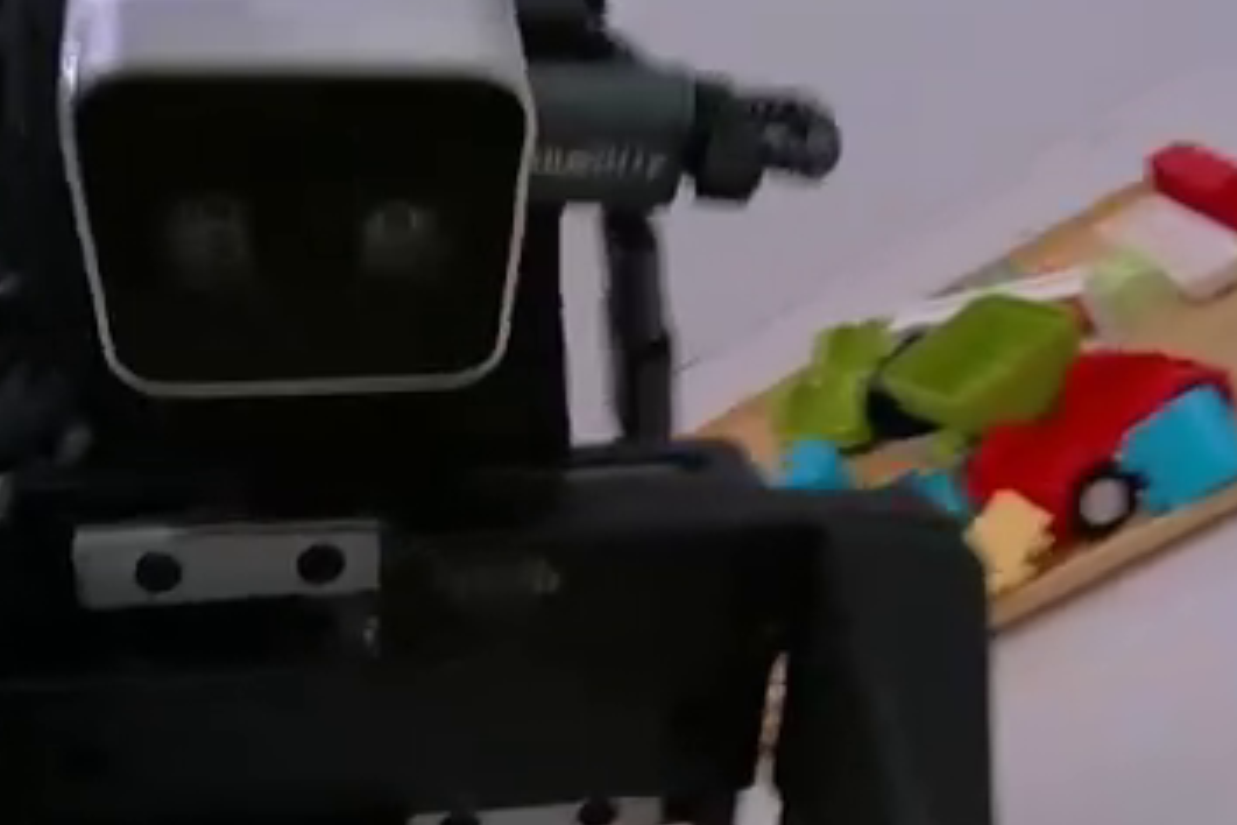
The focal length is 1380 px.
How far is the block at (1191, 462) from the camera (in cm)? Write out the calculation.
Actual size: about 3.4 cm
Opposite edges: (1163, 409), (1209, 495)
Size in the image = sqrt((1209 - 1163)^2 + (495 - 409)^2) = 98 px
Depth = focal length * actual size / size in the image = 1380 * 3.4 / 98 = 47.9 cm
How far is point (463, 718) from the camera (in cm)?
17.3
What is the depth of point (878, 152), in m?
0.802
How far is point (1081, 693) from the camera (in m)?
0.456
